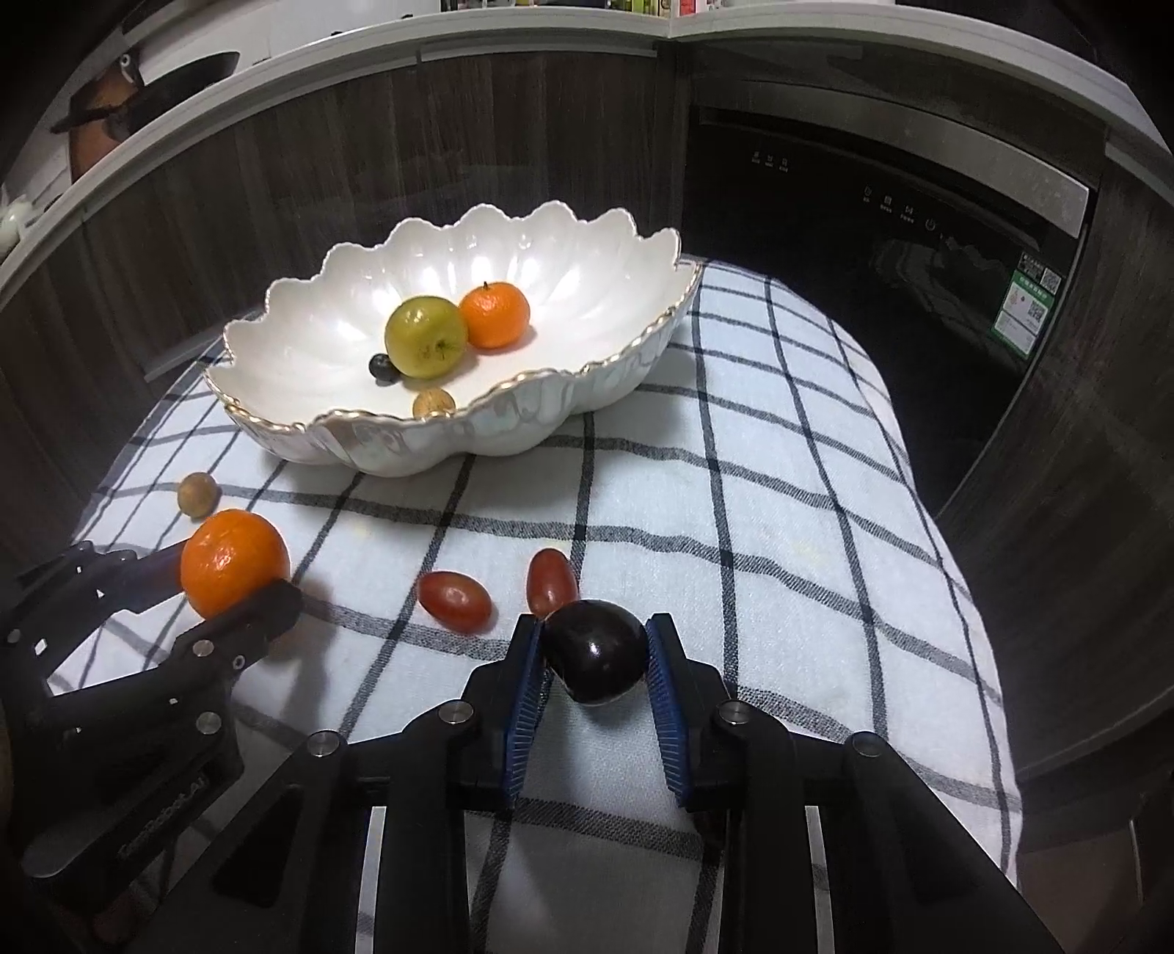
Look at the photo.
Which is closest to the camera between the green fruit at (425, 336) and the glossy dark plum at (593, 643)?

The glossy dark plum, it seems.

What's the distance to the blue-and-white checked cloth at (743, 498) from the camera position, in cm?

Around 19.0cm.

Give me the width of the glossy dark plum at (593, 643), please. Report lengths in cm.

Close to 2.5cm.

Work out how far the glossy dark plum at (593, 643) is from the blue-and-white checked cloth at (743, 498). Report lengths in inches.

roughly 4.4in

